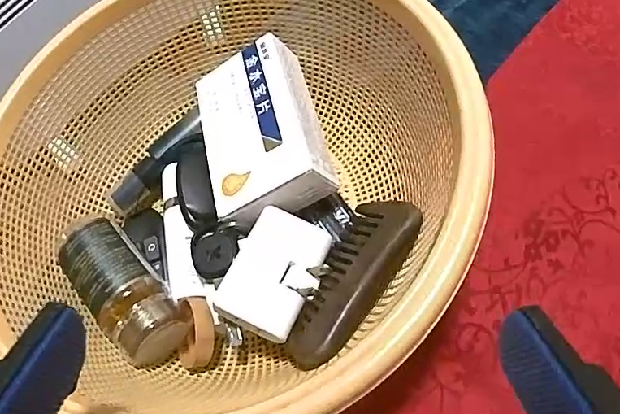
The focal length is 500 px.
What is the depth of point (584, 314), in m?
0.227
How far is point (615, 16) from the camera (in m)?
0.319
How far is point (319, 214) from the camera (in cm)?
27.7
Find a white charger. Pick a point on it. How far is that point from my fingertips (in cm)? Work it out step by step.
Where the fingertips would meet: pixel (289, 314), depth ≈ 12.9 cm
White charger: pixel (263, 291), depth ≈ 23.8 cm
Forward = object depth − fingertip depth = 23.8 − 12.9 = 10.9 cm
Right of the fingertips ≈ -1.1 cm
Down from the fingertips ≈ 1.9 cm
Straight-line distance = √(forward² + right² + down²) = √(10.9² + (-1.1)² + 1.9²) = 11.1 cm
